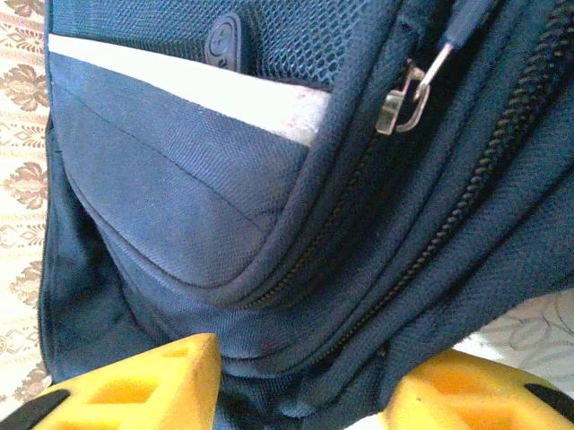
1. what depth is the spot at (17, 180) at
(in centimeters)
I'd say 48.2 cm.
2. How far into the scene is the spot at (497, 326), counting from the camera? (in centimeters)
The camera is 9.3 cm from the spot at (497, 326).
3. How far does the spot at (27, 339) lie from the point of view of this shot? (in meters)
The depth is 0.476 m.
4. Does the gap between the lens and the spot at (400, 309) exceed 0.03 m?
Yes
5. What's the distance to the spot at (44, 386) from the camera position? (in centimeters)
Its depth is about 48.4 cm.
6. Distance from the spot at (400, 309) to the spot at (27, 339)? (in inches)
The distance is about 22.8 in.
